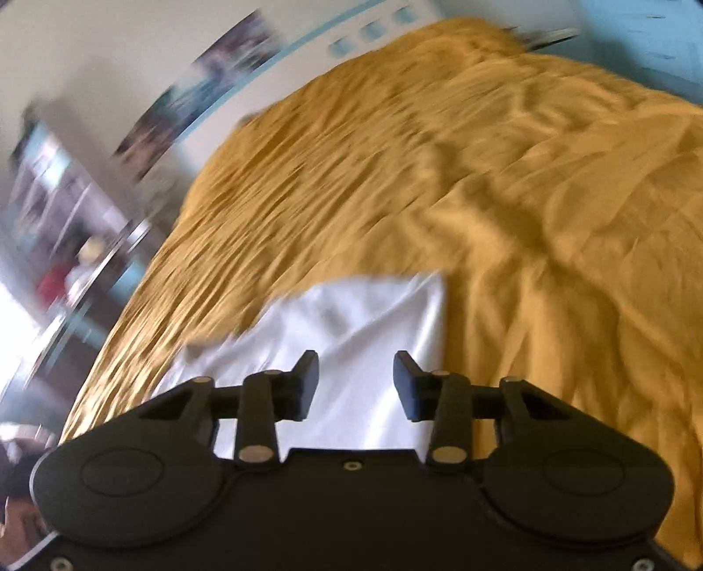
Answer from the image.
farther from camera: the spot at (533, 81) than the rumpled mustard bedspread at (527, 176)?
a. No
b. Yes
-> b
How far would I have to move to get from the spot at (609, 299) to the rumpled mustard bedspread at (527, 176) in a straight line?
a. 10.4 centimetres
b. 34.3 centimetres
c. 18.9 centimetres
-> c
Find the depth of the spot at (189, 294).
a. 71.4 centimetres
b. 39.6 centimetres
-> a
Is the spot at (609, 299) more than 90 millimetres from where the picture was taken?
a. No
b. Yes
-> b
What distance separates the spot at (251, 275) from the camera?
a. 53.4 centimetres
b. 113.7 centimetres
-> a
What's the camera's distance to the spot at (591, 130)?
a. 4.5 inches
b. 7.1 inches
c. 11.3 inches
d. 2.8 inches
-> c
